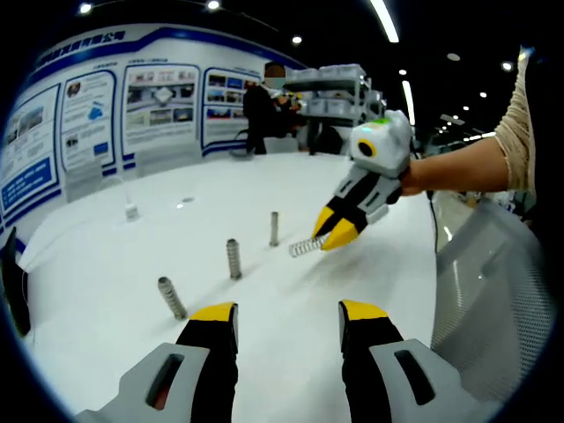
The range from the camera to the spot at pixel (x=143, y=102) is 1256 millimetres.
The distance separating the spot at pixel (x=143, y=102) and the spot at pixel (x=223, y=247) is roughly 2085 millimetres.
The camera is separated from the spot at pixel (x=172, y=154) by 919 millimetres.
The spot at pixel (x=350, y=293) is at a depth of 217 millimetres.
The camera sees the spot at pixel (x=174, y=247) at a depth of 284 millimetres.
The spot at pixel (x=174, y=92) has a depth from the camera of 1492 millimetres.
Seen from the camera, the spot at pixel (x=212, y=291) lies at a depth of 210 millimetres.
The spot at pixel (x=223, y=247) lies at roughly 299 millimetres from the camera.
